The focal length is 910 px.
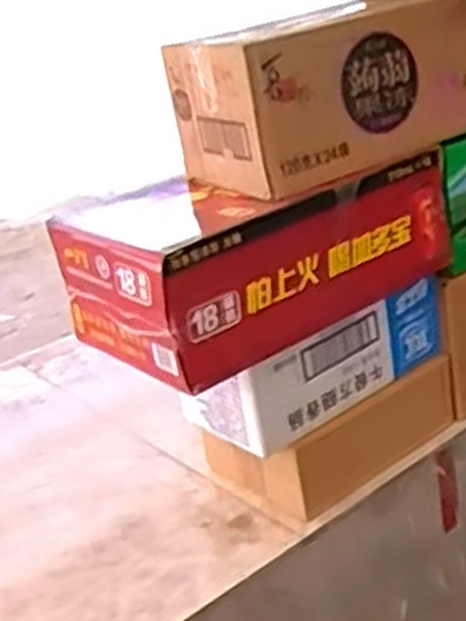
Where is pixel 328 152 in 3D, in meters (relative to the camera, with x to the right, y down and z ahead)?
(0.106, -0.175, 0.995)

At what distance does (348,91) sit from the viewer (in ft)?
3.240

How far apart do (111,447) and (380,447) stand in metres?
0.392

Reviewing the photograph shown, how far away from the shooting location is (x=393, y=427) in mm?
1121

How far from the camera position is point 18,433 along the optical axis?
1.375m

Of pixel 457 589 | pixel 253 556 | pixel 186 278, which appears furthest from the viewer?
pixel 457 589

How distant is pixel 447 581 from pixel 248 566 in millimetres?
369

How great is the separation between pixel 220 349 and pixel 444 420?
1.207 ft

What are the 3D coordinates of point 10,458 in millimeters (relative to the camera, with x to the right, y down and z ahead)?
(-313, 210, 1320)

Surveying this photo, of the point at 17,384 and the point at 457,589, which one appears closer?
the point at 457,589

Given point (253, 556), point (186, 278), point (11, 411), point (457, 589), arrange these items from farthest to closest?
point (11, 411)
point (457, 589)
point (253, 556)
point (186, 278)

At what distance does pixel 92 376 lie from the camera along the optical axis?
5.062ft

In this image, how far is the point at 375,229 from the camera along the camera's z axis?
1023 millimetres

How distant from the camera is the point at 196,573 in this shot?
3.355 feet

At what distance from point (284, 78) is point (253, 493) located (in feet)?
1.628

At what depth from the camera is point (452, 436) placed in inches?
46.36

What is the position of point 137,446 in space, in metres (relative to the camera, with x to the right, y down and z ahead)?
(-0.131, 0.188, 1.280)

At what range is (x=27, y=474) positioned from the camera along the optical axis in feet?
4.214

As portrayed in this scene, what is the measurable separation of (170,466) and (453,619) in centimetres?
45.2

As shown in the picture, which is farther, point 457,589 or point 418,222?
point 457,589

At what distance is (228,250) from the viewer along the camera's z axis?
3.010 ft

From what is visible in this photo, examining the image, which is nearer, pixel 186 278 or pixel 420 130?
pixel 186 278

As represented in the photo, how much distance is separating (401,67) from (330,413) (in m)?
0.406
